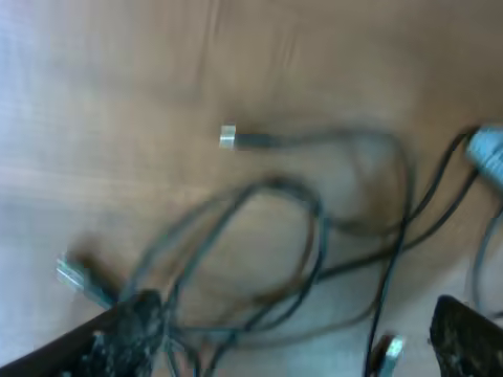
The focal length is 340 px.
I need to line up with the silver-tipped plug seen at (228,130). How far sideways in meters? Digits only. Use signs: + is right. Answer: -0.034
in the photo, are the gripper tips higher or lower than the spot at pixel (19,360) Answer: higher
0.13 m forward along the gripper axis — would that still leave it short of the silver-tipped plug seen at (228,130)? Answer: no
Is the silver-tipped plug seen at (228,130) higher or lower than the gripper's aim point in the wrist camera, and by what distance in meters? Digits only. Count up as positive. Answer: 0.027
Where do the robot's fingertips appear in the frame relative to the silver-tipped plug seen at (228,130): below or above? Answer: below
